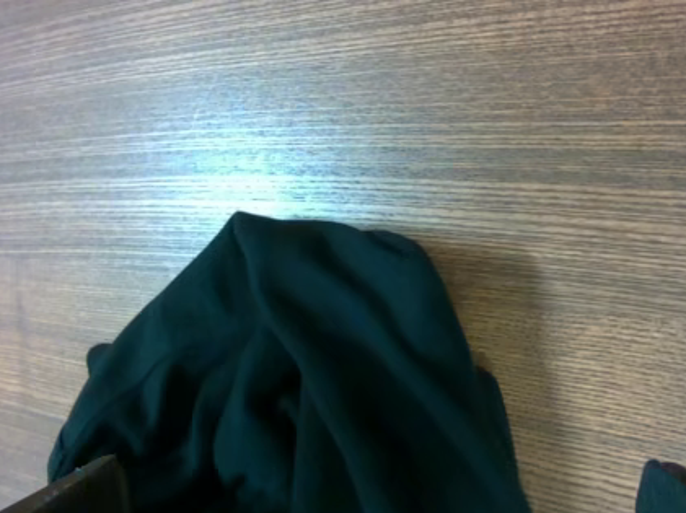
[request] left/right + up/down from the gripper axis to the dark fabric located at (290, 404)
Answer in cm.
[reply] You'd move 4.8 cm left and 7.3 cm down.
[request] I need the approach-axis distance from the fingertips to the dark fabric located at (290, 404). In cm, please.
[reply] Close to 12.2 cm.
